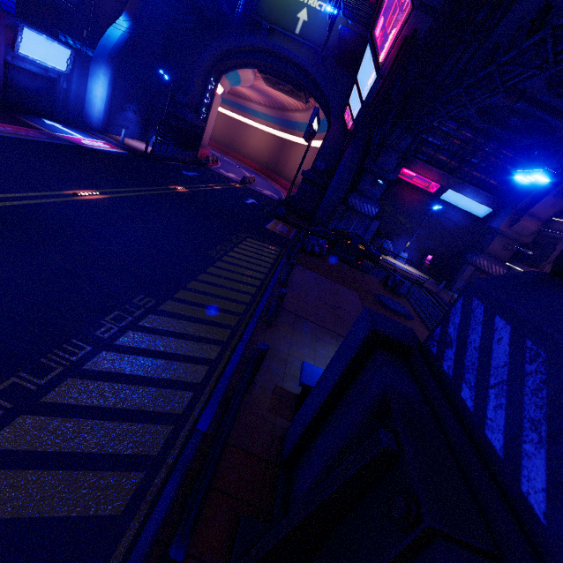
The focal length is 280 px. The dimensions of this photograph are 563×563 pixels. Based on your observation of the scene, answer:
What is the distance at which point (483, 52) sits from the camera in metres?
11.1

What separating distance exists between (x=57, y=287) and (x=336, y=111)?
2610 cm

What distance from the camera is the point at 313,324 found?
8.82 m

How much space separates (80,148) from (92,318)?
15.7 meters

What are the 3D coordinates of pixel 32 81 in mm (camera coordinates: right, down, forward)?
(-16377, -13130, 18542)

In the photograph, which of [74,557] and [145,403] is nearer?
[74,557]

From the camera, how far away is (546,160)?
17503 mm

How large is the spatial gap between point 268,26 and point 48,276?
88.3ft

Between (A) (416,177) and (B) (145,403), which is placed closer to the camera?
(B) (145,403)

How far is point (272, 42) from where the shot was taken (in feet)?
78.4

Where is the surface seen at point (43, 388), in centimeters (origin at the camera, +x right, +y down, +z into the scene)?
(-340, 153, 403)

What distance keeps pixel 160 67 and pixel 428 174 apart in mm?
26004

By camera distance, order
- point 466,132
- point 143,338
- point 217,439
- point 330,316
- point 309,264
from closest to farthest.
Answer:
1. point 217,439
2. point 143,338
3. point 330,316
4. point 309,264
5. point 466,132

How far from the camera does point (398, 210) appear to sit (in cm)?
2789

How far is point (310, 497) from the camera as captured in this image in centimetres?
243

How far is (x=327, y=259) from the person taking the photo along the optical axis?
1688 cm

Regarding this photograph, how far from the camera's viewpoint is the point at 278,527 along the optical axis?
8.61 feet

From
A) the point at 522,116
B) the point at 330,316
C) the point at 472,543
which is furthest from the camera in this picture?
the point at 522,116

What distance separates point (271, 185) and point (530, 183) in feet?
104

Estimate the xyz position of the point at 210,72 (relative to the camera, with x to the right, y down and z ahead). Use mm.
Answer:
(-6916, -20304, 27465)

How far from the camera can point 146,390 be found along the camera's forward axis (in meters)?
4.68

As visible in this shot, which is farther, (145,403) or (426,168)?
(426,168)

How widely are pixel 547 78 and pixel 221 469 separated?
19457mm
